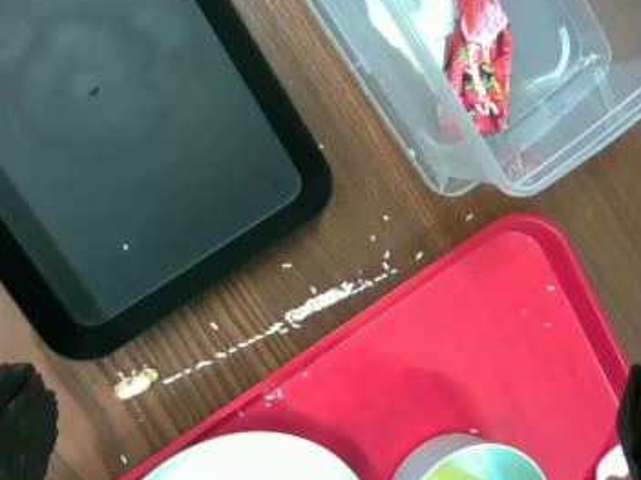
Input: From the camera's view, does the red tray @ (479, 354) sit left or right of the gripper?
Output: right
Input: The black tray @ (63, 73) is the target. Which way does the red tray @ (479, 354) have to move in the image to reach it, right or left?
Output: left
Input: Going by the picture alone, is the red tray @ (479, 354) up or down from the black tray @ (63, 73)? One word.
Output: down
